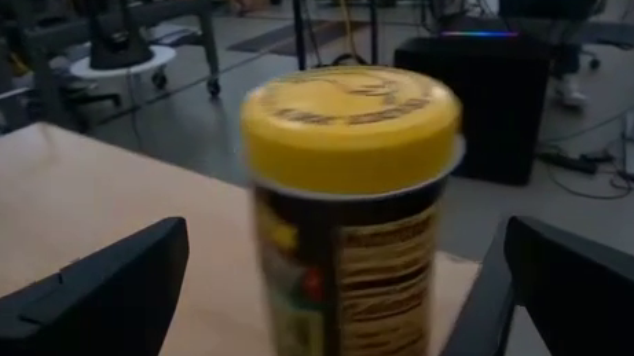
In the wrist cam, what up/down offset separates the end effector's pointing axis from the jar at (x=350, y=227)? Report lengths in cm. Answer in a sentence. The tool-frame vertical offset from the gripper line to the jar at (x=350, y=227) comes out to 1.0 centimeters up.
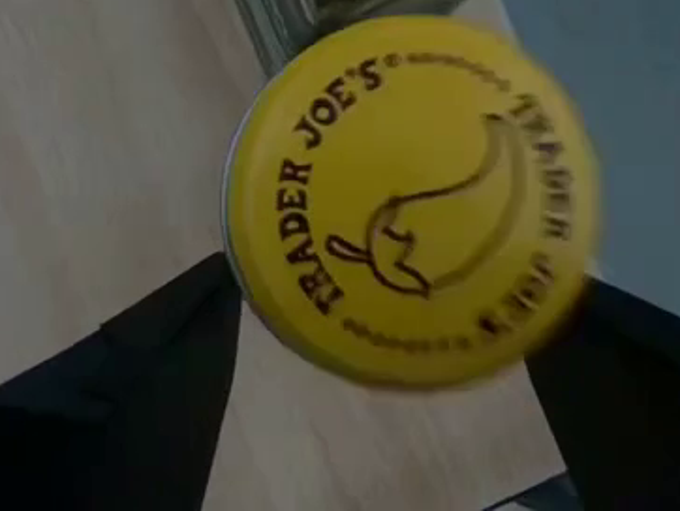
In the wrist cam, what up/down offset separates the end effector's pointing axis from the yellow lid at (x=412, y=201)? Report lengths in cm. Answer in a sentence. The tool-frame vertical offset from the gripper line to the yellow lid at (x=412, y=201) comes out to 2.4 centimeters up.
